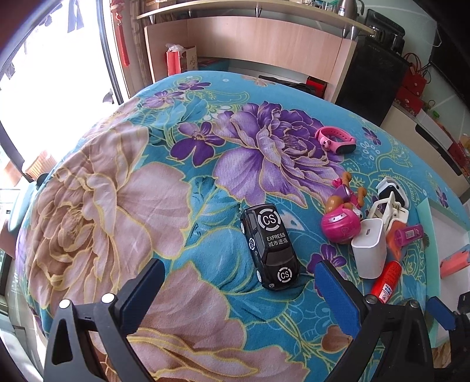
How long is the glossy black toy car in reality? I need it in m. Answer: 0.07
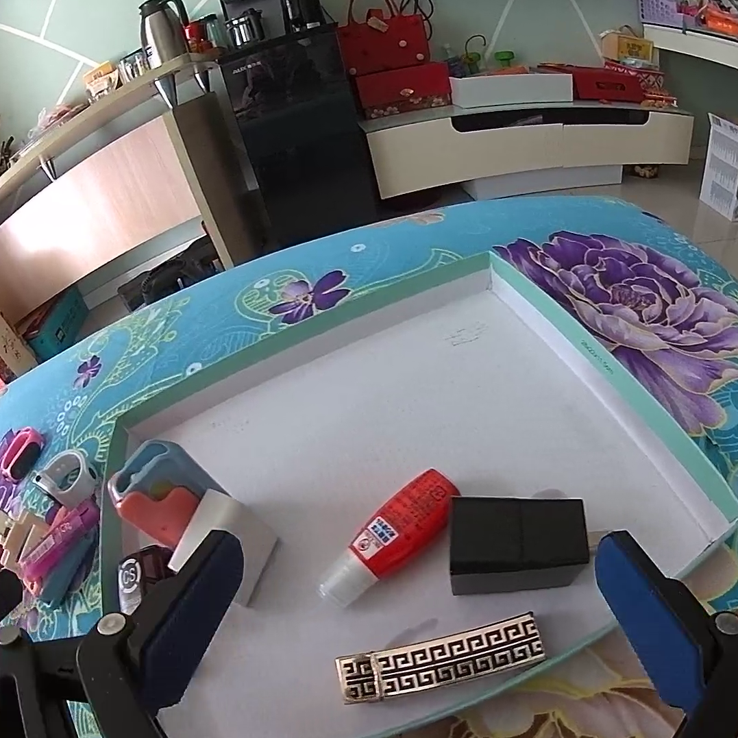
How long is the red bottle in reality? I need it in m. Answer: 0.07
